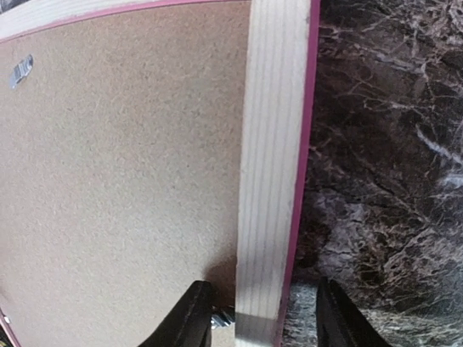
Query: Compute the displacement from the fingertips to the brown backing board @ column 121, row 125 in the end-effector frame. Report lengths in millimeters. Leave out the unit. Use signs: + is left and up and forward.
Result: 52, 53, 28
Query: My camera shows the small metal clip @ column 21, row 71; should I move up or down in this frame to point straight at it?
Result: up
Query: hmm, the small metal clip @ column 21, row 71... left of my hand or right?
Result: left
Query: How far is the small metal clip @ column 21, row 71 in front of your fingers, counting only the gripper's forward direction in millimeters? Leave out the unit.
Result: 52
